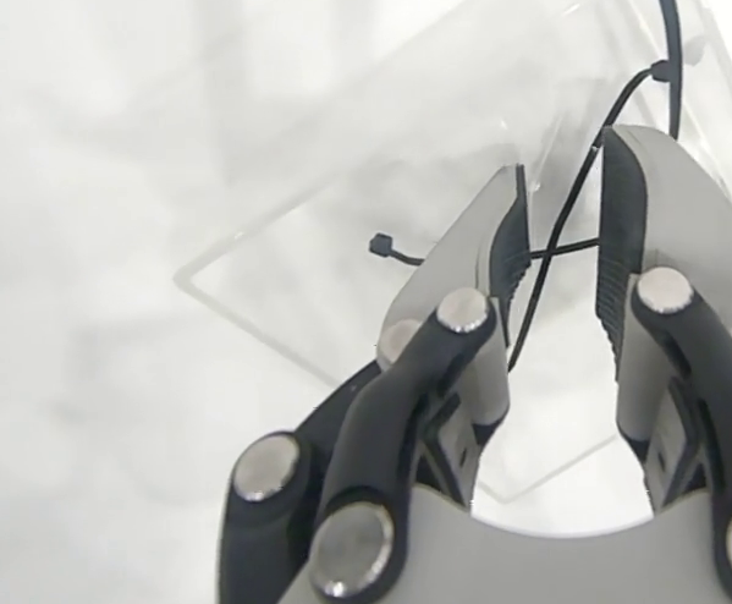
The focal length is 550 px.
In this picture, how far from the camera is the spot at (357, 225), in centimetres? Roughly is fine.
Around 15 cm.
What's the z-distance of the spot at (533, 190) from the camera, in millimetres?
Around 135 mm.
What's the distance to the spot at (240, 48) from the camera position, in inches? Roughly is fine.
Around 5 in.
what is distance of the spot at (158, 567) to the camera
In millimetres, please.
Around 244 mm.
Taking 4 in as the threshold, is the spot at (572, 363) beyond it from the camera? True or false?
True.
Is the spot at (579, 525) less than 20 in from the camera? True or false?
True.
